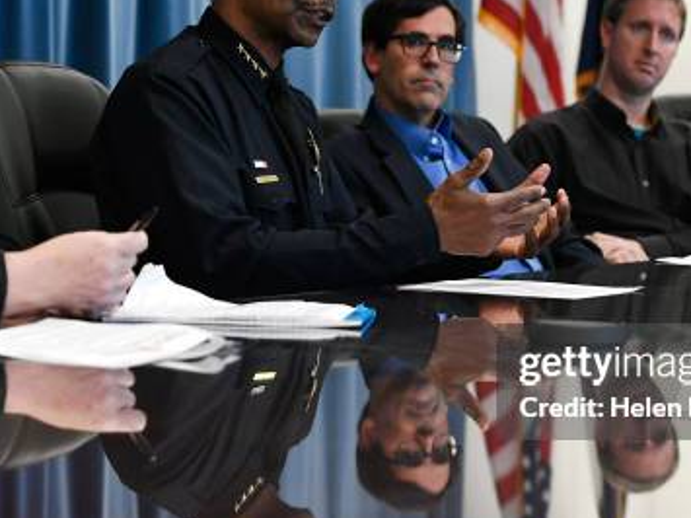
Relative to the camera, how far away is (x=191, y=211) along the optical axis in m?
2.23

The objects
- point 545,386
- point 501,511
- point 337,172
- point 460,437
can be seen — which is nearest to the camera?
point 501,511

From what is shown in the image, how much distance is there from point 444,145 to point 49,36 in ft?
3.15

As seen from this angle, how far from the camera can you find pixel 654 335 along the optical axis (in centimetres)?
154

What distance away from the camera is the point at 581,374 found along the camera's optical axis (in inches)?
50.0

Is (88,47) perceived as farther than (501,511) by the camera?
Yes

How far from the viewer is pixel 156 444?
956 millimetres

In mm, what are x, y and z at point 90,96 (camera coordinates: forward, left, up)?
(2525, 411, 262)

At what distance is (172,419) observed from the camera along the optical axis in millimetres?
1038

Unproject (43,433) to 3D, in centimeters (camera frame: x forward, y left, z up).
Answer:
(99, 19, -11)

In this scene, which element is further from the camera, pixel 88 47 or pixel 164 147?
pixel 88 47

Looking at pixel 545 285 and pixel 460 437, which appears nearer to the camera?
pixel 460 437

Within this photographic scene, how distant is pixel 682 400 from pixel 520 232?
0.99 m

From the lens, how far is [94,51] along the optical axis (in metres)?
3.76

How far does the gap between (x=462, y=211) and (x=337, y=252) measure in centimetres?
21

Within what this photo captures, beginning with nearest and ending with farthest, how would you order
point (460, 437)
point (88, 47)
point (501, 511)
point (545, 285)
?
point (501, 511) → point (460, 437) → point (545, 285) → point (88, 47)

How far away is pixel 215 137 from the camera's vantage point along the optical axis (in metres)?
2.38

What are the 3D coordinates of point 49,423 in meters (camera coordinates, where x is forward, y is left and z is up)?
(1.02, 0.19, -0.11)

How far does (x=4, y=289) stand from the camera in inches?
56.9

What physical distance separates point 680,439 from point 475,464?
161mm

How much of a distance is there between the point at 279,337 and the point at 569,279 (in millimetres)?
835

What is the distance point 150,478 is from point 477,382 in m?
0.42

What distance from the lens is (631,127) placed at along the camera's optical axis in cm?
383
